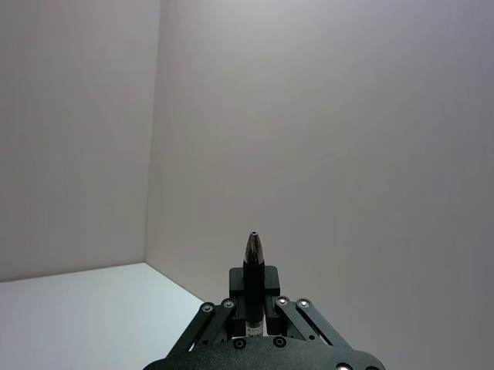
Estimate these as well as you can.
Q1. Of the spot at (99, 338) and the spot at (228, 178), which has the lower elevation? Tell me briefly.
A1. Of the spot at (99, 338) and the spot at (228, 178), the spot at (99, 338) is lower.

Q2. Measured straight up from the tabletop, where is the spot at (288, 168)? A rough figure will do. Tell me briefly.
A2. Measured up from the tabletop, the spot at (288, 168) is at 0.31m.

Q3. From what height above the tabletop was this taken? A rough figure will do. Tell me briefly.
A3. The camera is 0.33m above the tabletop.

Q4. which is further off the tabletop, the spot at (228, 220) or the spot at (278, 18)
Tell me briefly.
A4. The one that's higher is the spot at (278, 18).

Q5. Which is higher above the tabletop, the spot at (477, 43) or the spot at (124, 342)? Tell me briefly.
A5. The one that's higher is the spot at (477, 43).

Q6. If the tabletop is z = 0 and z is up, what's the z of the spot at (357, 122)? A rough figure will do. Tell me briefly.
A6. Measured up from the tabletop, the spot at (357, 122) is at 0.39m.

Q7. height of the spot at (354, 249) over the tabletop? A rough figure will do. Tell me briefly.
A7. Measured up from the tabletop, the spot at (354, 249) is at 0.21m.

